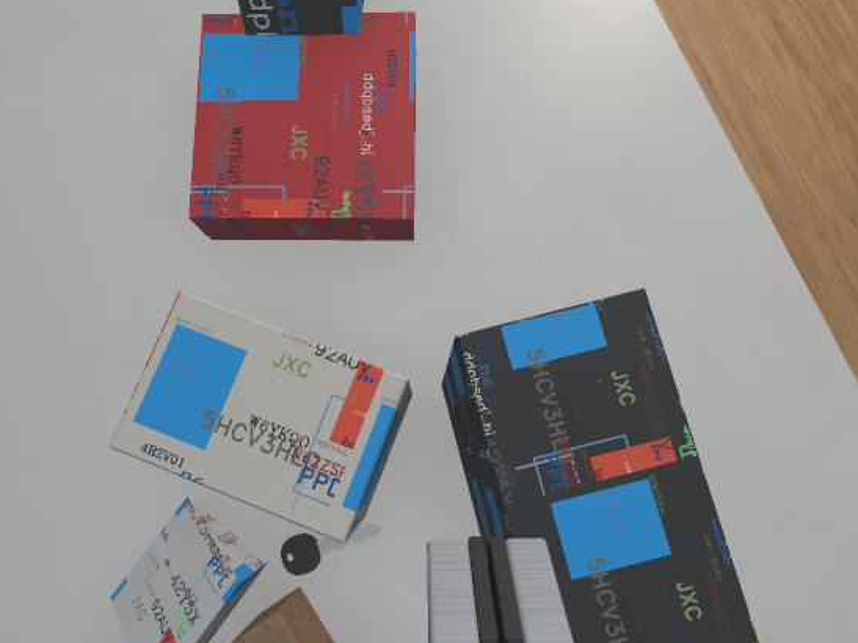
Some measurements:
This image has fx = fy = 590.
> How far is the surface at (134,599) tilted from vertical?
around 49 degrees
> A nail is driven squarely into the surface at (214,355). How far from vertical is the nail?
around 0 degrees
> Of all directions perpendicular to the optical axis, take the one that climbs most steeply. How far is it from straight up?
around 78 degrees
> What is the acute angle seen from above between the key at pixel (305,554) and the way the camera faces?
around 71 degrees
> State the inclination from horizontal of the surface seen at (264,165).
around 0 degrees
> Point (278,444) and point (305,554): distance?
around 9 cm
